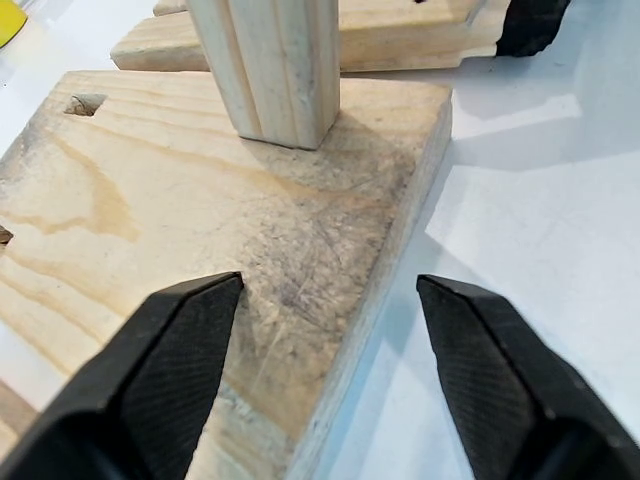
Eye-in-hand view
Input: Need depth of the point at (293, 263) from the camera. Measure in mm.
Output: about 97 mm
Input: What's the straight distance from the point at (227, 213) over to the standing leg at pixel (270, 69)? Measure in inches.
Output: about 2.0 in
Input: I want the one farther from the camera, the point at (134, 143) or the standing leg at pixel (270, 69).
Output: the point at (134, 143)
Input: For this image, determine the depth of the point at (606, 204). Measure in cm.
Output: about 11.1 cm
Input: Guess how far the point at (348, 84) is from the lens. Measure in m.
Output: about 0.125 m
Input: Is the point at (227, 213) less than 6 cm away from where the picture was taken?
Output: nope
